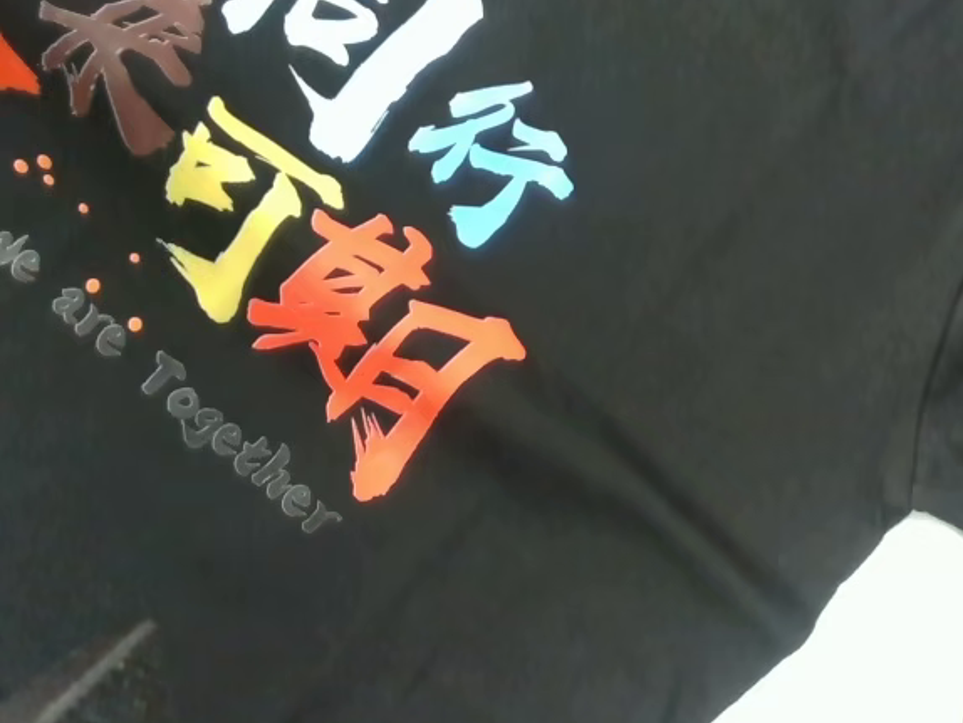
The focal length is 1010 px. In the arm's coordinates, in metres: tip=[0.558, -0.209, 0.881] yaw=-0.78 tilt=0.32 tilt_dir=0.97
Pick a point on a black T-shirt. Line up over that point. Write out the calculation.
Black T-shirt: pixel (487, 348)
Going straight down, the gripper lands at: (584, 465)
Error right in the image ≈ -0.025 m
Error up in the image ≈ 0.031 m
Image right, in the arm's axes = (cos(yaw), sin(yaw)) = (cos(-0.78), sin(-0.78)) = (0.711, -0.703)
Image up, in the arm's axes = (-sin(yaw), cos(yaw)) = (0.703, 0.711)
Move = error right × image right + error up × image up = -0.025 × (0.711, -0.703) + 0.031 × (0.703, 0.711) = (0.004, 0.040) m
Goal = tip + move = (0.558, -0.209) + (0.004, 0.040) = (0.562, -0.169) m
Distance to move = √(0.004² + 0.040²) = 0.040 m
Lined up before moving (within 0.02 m)? 0.040 ≥ 0.02, so no
